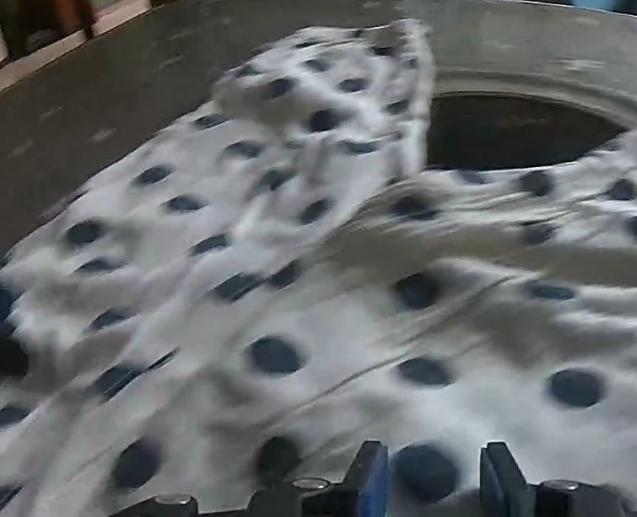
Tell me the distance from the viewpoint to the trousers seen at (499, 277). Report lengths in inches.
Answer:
9.4in.
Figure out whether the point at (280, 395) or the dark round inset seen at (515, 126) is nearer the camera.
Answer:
The point at (280, 395).
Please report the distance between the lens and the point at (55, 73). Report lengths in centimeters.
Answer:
63.4cm.
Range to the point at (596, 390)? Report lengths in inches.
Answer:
7.4in.
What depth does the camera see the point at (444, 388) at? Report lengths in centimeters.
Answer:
19.9cm.
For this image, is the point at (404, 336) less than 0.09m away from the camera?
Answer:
No.
